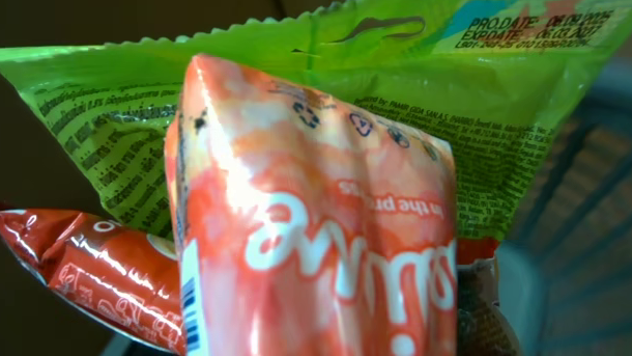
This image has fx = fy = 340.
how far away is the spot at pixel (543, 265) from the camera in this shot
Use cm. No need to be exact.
Approx. 36 centimetres.

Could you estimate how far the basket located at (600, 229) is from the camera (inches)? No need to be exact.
Approx. 10 inches.

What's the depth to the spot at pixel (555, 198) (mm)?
Approx. 303 millimetres.

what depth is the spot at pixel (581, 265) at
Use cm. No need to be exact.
Approx. 29 centimetres.

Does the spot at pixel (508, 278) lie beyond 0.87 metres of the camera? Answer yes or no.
No.

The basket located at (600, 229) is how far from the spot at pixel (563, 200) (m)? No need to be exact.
Approx. 0.04 metres.

